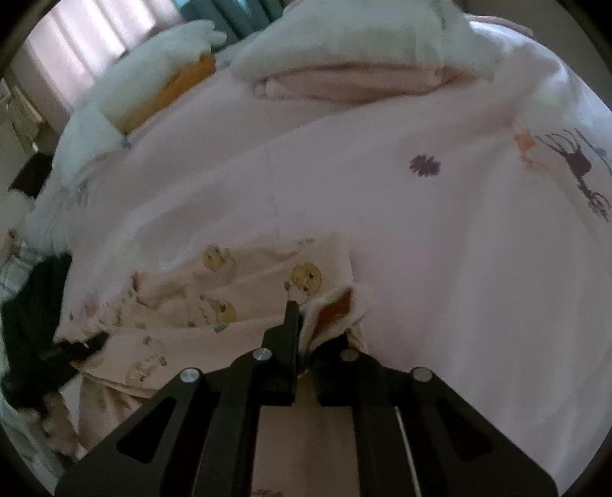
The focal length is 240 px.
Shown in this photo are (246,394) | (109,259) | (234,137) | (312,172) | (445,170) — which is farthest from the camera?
(109,259)

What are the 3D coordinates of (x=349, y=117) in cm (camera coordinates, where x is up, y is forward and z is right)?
(11.2, 16.8, 3.7)

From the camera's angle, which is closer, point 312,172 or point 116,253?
point 312,172

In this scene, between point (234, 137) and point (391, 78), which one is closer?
point (391, 78)

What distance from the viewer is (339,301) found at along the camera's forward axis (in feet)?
0.32

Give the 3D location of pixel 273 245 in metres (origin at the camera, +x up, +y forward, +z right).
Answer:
(0.005, 0.145, -0.019)

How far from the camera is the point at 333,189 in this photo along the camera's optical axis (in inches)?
5.83

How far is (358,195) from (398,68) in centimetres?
12.3

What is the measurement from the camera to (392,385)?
0.07 meters

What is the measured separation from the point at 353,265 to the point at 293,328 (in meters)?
0.05

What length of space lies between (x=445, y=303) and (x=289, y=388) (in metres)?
0.08

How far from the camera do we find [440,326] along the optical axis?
0.10 m

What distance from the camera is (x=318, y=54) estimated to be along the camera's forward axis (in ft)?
0.52

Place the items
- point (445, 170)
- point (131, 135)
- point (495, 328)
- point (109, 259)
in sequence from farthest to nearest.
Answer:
point (131, 135) > point (109, 259) > point (445, 170) > point (495, 328)

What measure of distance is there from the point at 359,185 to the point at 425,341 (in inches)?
3.92

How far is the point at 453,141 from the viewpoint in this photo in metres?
0.13

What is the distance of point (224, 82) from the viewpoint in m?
0.24

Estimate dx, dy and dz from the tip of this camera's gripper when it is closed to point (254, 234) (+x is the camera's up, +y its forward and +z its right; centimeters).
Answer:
(4.9, 2.6, -3.4)

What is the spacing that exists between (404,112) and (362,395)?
187 mm

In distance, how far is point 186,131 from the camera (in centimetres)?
24.3

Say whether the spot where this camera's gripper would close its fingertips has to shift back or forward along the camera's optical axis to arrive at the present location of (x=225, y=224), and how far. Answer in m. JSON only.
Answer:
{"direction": "forward", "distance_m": 0.040}

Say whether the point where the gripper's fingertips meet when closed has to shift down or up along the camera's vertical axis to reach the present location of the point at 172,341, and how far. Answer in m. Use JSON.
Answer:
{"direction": "down", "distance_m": 0.026}

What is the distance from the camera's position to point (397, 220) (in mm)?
126

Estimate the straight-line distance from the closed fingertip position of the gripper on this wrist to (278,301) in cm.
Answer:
1.9

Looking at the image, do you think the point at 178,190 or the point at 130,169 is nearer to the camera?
the point at 178,190

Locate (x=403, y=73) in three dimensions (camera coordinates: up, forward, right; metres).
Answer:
(0.147, 0.137, 0.081)

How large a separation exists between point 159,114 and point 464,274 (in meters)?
0.45
